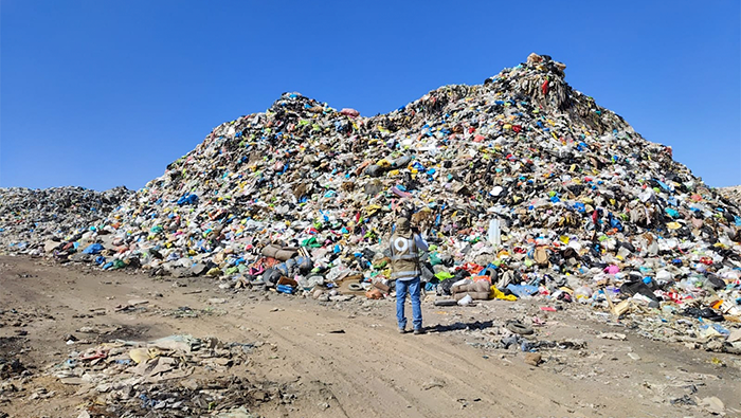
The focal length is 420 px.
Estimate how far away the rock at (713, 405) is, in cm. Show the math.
Edges: (699, 399), (725, 410)
Actual size ≈ 21.5 cm
Size in pixels = √((725 − 699)² + (410 − 399)²) = 28 px
Depth = focal length × actual size / size in pixels = 420 × 21.5 / 28 = 322.5 cm
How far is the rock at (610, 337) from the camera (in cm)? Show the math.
Edges: (598, 335), (626, 338)
Actual size ≈ 33.6 cm
Size in pixels = √((626 − 598)² + (338 − 335)²) = 28 px
Depth = focal length × actual size / size in pixels = 420 × 33.6 / 28 = 504.0 cm
